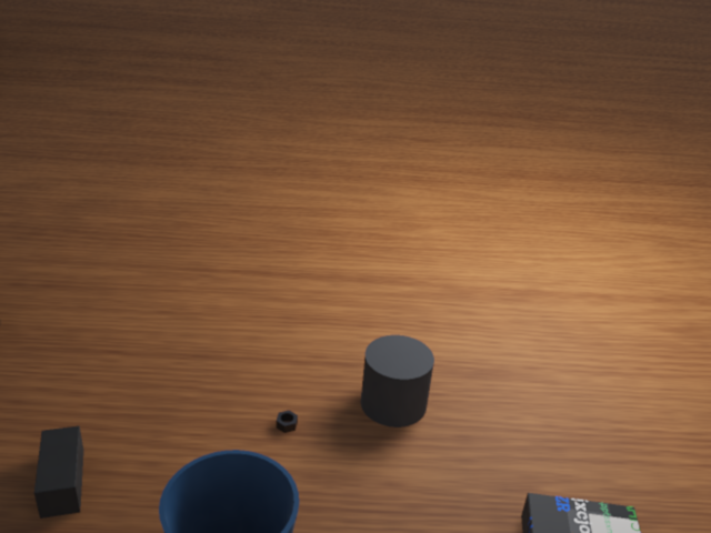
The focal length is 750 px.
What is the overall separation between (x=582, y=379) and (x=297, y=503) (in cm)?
34.8

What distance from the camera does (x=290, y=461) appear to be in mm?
577

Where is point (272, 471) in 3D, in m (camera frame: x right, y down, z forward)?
(-0.051, 0.126, 0.462)

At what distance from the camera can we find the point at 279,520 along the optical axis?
46.7cm

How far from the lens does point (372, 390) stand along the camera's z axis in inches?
23.89

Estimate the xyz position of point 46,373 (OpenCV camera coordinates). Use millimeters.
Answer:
(-265, 92, 642)

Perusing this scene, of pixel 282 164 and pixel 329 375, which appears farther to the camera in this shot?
pixel 282 164

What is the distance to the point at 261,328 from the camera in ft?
2.35

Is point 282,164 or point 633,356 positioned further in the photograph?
point 282,164

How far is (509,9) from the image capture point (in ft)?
6.24

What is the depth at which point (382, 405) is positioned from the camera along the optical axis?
607mm

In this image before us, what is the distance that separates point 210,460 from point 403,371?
0.19 metres

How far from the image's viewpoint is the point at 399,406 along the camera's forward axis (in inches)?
23.79

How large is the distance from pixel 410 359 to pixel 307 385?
0.10 m

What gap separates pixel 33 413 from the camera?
0.60m

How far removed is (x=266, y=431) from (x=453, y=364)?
189mm

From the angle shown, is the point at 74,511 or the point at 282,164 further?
the point at 282,164

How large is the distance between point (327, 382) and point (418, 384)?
0.317 feet

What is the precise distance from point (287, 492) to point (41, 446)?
7.97 inches

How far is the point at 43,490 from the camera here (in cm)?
50.6

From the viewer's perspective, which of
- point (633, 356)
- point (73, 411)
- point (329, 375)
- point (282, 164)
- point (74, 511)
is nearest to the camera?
point (74, 511)

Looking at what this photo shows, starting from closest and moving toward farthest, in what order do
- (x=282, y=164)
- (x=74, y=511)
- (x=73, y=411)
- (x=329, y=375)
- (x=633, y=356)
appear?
(x=74, y=511)
(x=73, y=411)
(x=329, y=375)
(x=633, y=356)
(x=282, y=164)

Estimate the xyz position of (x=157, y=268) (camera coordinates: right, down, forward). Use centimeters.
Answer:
(-20.9, 0.2, 79.2)
